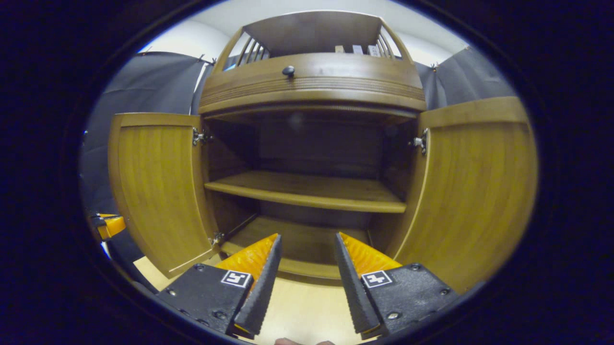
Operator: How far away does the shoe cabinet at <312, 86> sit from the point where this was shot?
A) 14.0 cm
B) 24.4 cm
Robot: B
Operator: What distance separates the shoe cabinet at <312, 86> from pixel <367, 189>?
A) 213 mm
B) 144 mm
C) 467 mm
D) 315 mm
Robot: D
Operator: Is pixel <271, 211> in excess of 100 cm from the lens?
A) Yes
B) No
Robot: B
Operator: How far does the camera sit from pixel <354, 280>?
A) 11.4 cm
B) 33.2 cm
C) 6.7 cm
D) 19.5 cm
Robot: C
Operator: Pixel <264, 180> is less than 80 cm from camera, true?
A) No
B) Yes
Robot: B
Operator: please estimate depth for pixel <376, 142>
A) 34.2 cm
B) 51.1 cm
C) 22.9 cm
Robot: B
